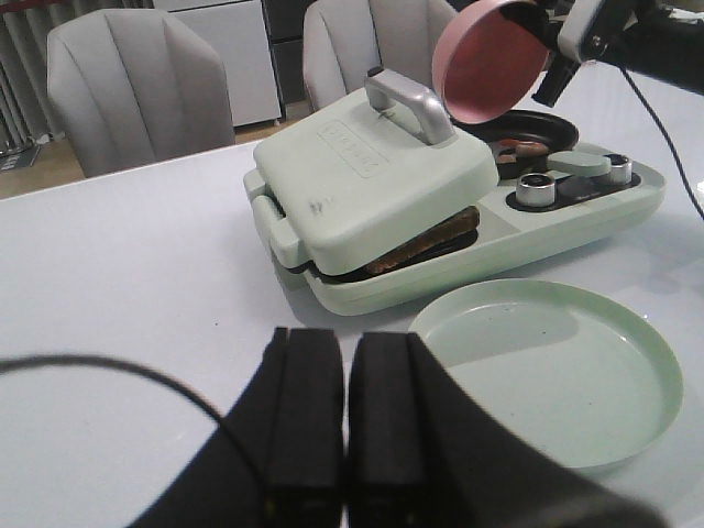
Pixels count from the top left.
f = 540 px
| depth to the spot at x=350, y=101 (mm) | 577 |
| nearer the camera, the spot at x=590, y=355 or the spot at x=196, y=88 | spot at x=590, y=355 |
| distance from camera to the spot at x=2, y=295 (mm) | 572 |
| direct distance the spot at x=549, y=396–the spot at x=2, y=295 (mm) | 544 |
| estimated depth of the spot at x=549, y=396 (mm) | 367 |
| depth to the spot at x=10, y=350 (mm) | 490 |
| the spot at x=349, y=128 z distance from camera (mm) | 526 |
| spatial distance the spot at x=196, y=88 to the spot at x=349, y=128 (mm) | 1227 |
